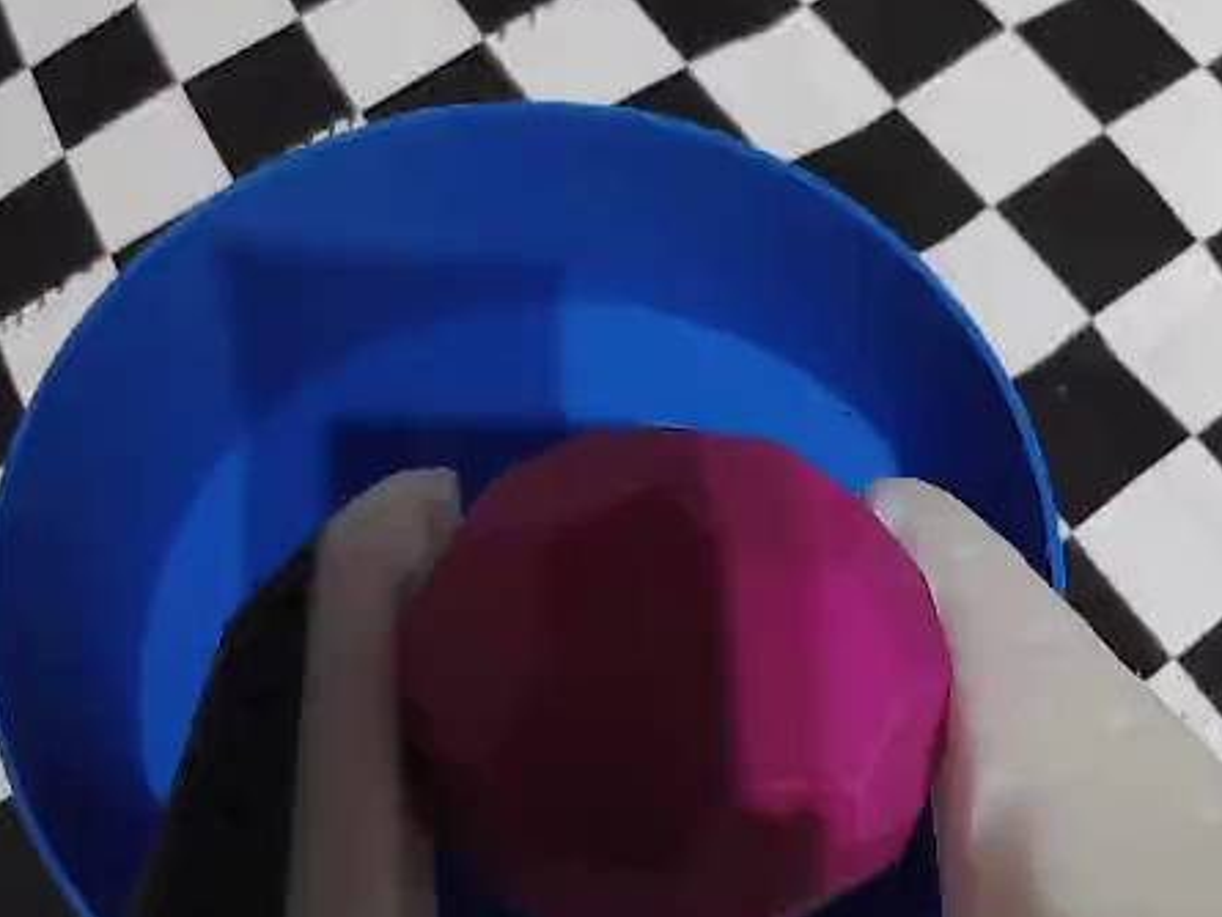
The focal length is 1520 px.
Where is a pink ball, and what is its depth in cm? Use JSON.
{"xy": [679, 663], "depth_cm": 8.4}
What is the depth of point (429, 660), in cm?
9.1
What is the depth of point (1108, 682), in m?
0.088
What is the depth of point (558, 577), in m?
0.089
